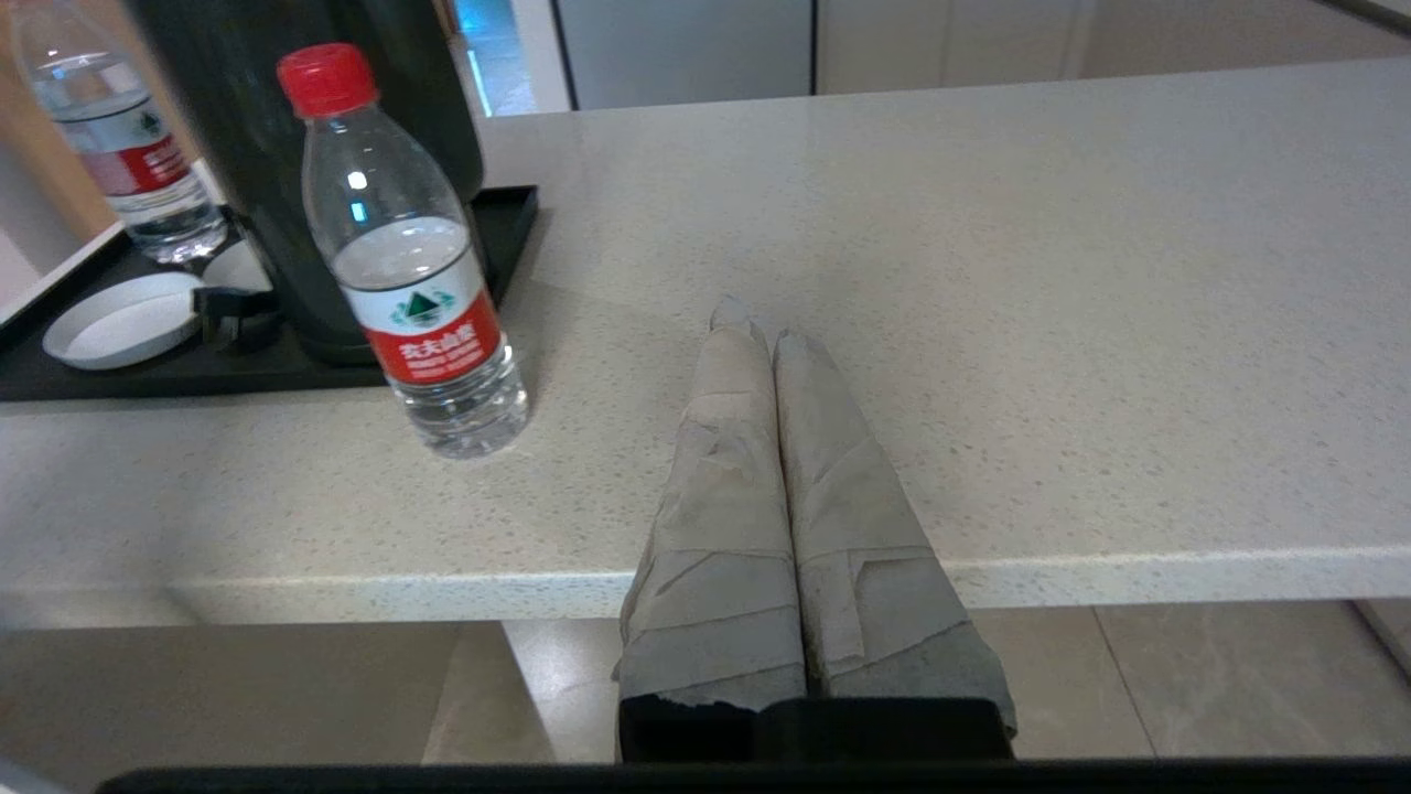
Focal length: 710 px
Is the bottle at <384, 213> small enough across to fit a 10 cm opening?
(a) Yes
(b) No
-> a
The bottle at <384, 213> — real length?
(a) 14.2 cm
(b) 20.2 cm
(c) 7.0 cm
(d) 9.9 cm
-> b
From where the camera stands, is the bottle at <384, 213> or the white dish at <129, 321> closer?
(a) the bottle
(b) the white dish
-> a
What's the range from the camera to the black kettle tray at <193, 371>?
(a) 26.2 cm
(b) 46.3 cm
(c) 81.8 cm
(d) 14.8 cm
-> b
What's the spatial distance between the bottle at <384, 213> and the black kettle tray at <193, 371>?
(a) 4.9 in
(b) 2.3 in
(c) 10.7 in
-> c
